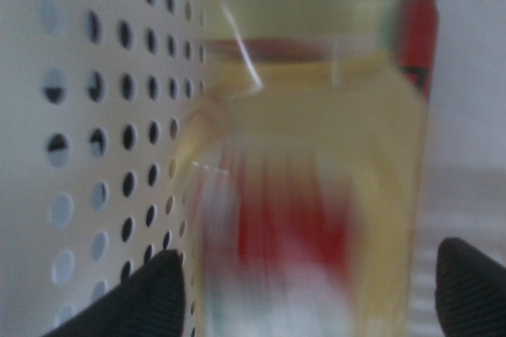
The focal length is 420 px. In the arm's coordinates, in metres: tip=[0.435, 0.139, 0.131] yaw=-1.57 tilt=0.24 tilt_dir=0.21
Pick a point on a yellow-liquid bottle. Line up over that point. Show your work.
Yellow-liquid bottle: at (309, 168)
Spot straight below the gripper: (319, 205)
Gap right in the picture ≈ -0.005 m
Gap up in the picture ≈ 0.018 m
Picture right, in the arm's axes = (cos(yaw), sin(yaw)) = (cos(-1.57), sin(-1.57)) = (0.001, -1.000)
Picture up, in the arm's axes = (-sin(yaw), cos(yaw)) = (1.000, 0.001)
Move = gap right × picture right + gap up × picture up = -0.005 × (0.001, -1.000) + 0.018 × (1.000, 0.001) = (0.018, 0.005) m
New position = tip + move = (0.435, 0.139) + (0.018, 0.005) = (0.453, 0.144) m
Distance to move = √(0.018² + 0.005²) = 0.019 m
Lined up before the move (within 0.02 m)? 0.019 < 0.02, so yes
